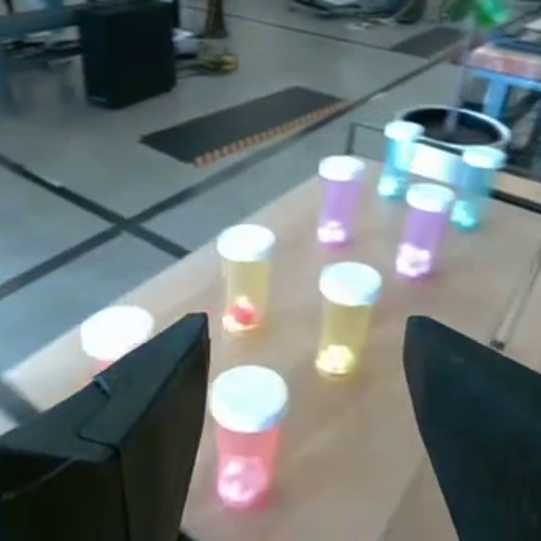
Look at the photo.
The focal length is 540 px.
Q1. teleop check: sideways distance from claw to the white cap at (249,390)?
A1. It comes to 1.7 cm to the left.

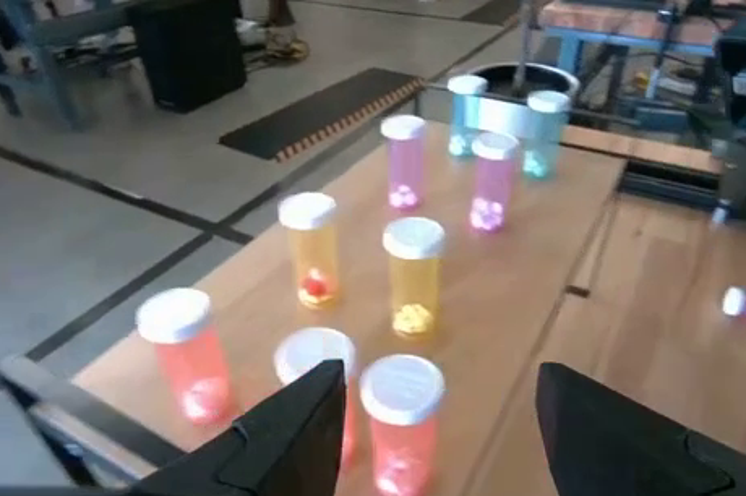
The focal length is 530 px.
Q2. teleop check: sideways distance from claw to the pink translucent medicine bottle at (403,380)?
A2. It comes to 1.1 cm to the left.

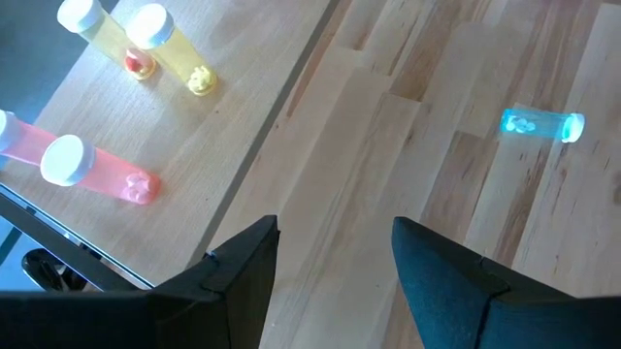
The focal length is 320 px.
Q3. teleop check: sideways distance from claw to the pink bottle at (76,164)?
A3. It comes to 12.9 cm to the left.

